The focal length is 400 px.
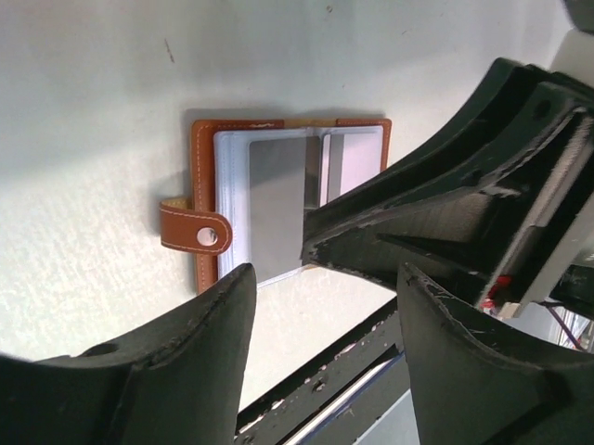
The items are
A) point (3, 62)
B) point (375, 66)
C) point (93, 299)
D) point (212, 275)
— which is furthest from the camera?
point (375, 66)

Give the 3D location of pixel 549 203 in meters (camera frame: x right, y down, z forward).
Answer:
(0.095, -0.007, 0.142)

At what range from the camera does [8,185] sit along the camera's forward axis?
0.17 meters

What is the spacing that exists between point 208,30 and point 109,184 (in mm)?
89

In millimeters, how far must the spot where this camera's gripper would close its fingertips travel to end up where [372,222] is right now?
35

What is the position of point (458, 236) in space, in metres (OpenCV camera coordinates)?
(0.071, 0.006, 0.169)

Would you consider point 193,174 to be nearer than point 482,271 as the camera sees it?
No

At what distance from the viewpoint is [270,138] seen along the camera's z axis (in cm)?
23.3

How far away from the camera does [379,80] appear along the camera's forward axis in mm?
283

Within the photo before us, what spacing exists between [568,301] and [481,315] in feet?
1.40

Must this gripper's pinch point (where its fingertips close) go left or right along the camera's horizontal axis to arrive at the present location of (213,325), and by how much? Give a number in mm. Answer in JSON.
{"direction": "left", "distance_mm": 30}

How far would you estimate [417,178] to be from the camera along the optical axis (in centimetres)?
18.0

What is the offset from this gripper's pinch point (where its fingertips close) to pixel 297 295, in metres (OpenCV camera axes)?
(-0.010, 0.035, 0.142)

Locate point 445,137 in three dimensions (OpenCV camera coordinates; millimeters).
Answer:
(69, -39, 179)

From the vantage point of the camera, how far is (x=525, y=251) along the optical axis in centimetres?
16.1

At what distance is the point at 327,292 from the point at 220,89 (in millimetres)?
171

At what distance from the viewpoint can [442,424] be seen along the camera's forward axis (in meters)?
0.09

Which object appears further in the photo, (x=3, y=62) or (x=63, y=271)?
(x=63, y=271)

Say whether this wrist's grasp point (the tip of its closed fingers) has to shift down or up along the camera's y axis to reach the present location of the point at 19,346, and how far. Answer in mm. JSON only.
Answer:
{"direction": "down", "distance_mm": 37}

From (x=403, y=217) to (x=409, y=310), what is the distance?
0.185 feet

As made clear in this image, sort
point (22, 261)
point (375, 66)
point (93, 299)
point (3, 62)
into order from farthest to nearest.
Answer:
point (375, 66), point (93, 299), point (22, 261), point (3, 62)

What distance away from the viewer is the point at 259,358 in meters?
0.28

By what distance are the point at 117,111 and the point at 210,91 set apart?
47 millimetres

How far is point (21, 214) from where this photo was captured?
17.5 cm

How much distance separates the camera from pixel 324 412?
1.150ft

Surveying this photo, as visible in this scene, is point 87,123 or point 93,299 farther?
point 93,299

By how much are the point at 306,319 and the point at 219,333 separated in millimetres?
211
